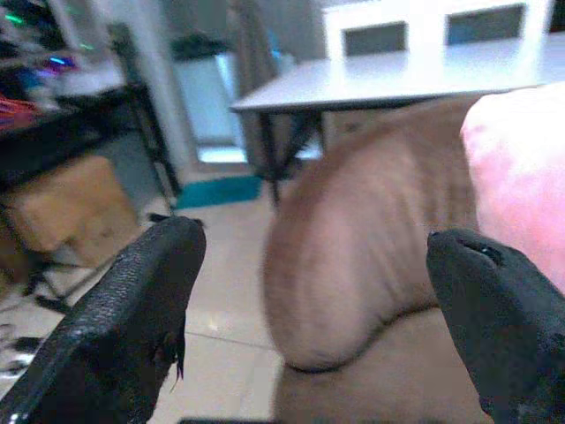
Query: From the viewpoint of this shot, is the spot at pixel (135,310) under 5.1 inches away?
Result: yes
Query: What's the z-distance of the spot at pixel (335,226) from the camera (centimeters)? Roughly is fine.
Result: 58
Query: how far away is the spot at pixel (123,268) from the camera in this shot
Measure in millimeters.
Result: 69
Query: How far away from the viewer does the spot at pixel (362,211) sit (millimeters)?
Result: 607
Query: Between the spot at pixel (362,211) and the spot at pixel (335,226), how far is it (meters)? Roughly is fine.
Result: 0.06
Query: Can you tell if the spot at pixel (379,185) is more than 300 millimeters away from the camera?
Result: yes
